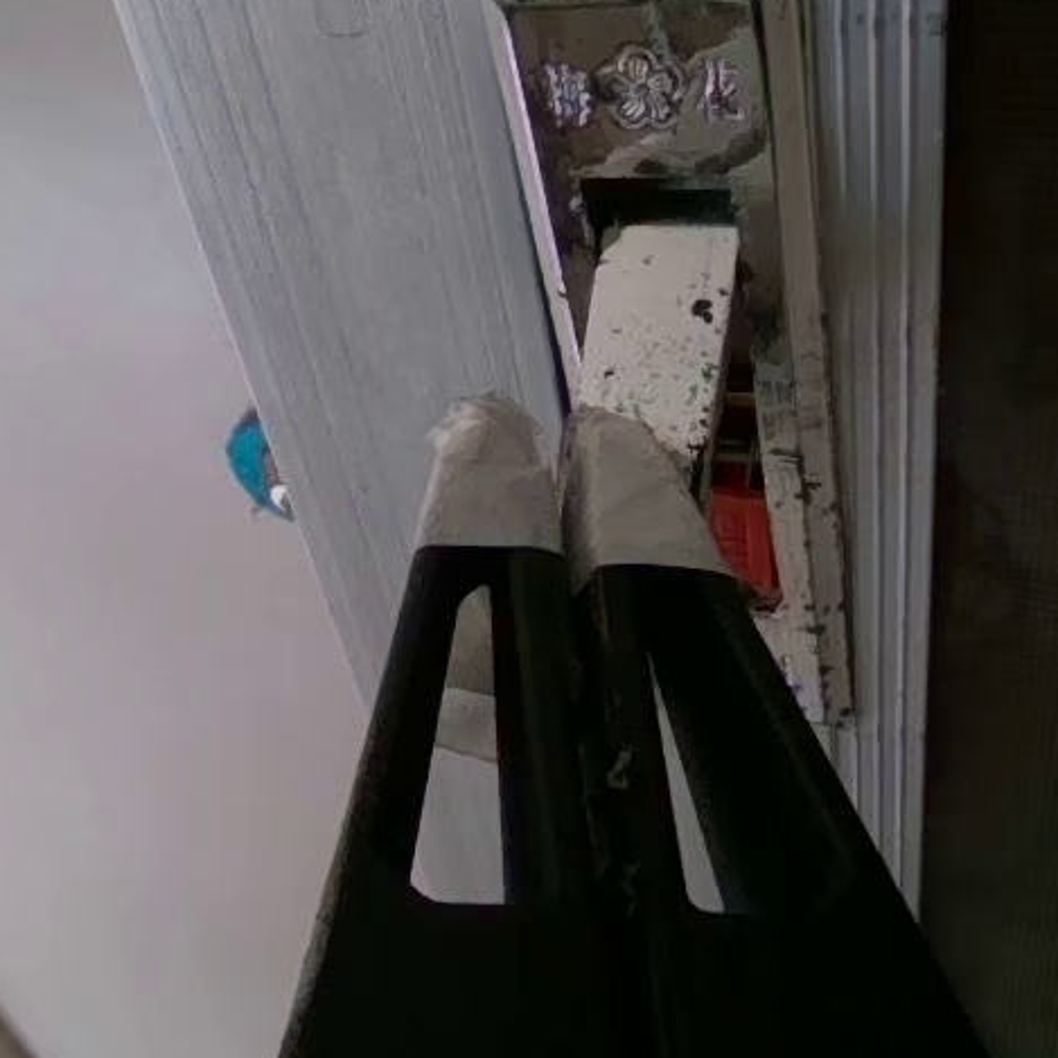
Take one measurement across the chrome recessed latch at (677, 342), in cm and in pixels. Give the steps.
Actual size ≈ 2.6 cm
Edge pixels: (560, 352), (821, 331)
Apparent size = √((821 − 560)² + (352 − 331)²) = 262 px
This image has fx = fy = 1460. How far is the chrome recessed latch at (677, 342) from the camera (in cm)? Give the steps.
Depth = focal length × actual size / apparent size = 1460 × 2.6 / 262 = 14.5 cm
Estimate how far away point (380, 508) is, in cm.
18.4
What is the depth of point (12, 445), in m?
0.61
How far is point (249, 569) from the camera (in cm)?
59.7
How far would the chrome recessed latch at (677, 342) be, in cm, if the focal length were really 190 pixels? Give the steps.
Depth = focal length × actual size / apparent size = 190 × 2.6 / 262 = 1.9 cm
